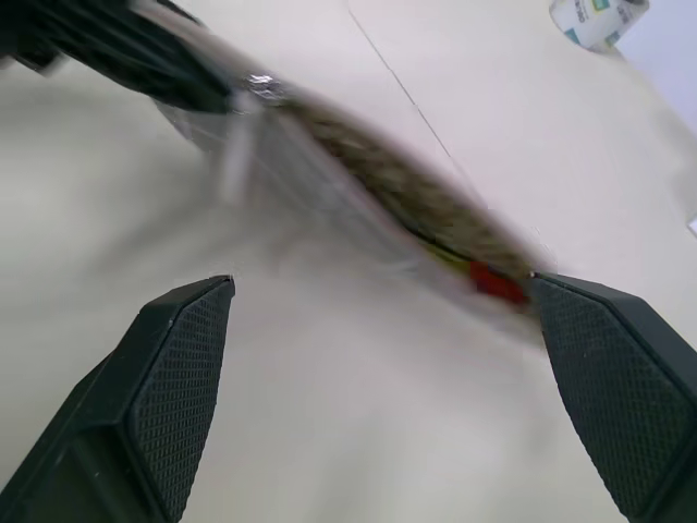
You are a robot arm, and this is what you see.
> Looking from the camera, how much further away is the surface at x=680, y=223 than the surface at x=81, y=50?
10.8 inches
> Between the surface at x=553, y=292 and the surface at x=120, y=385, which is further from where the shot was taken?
The surface at x=553, y=292
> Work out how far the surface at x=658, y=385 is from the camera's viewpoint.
2.4 inches
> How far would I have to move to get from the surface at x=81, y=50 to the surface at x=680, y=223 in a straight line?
19.5 inches
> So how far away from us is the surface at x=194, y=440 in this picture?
3.0 inches
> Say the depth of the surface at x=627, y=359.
2.7 inches
